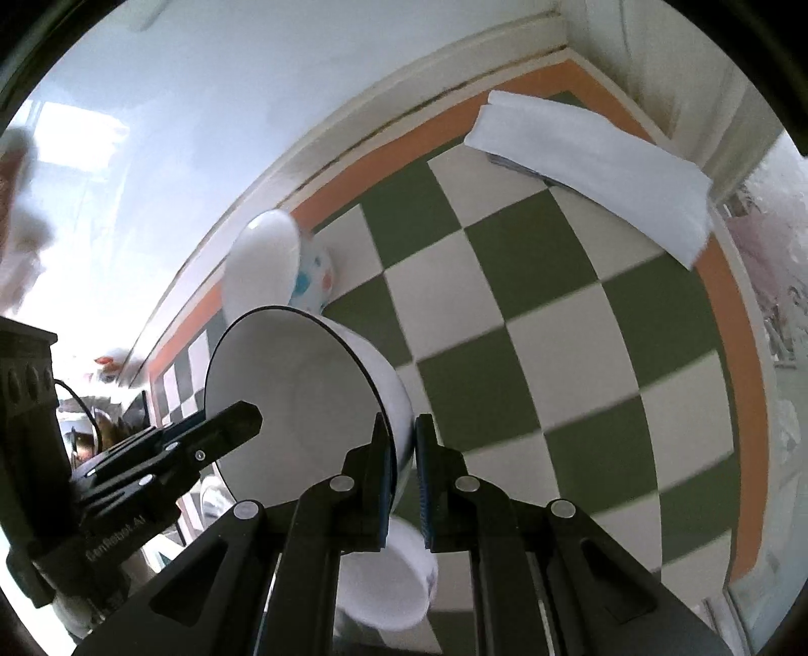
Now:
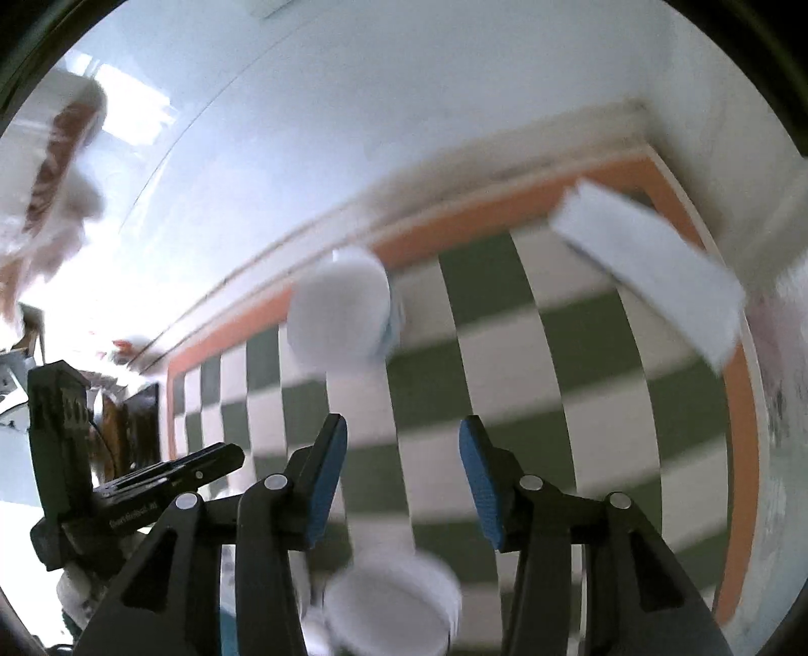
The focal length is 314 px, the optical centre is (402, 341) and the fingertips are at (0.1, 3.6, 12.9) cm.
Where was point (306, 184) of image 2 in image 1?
[223, 161]
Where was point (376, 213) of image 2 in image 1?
[297, 172]
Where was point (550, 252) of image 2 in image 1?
[471, 170]
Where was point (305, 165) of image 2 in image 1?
[216, 143]
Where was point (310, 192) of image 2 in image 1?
[229, 167]
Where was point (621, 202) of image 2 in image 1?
[540, 103]
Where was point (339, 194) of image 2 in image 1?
[257, 163]
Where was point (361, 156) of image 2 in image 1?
[265, 120]
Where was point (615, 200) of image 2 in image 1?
[533, 102]
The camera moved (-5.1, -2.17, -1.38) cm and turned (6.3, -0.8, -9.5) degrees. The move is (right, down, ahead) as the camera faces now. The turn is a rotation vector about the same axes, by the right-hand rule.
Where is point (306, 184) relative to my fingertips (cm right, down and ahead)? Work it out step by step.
Same point in image 1: (223, 161)
Lens distortion: too large to triangulate
Depth ≈ 27.6 cm
Right of the camera ≈ -9.6 cm
Down from the camera ≈ -15.7 cm
Offset = (right, down, depth) - fingertips = (-9.6, -15.7, 27.6) - (0.1, 3.6, 12.9) = (-9.7, -19.3, 14.7) cm
Is that point where the fingertips would close? no
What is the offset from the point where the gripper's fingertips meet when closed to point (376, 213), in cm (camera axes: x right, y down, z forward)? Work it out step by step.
Same point in image 1: (297, 172)
Lens distortion: too large to triangulate
Depth ≈ 32.2 cm
Right of the camera ≈ -2.8 cm
Down from the camera ≈ -14.0 cm
Offset = (right, down, depth) - fingertips = (-2.8, -14.0, 32.2) - (0.1, 3.6, 12.9) = (-2.9, -17.6, 19.3) cm
Is that point where the fingertips would close? no
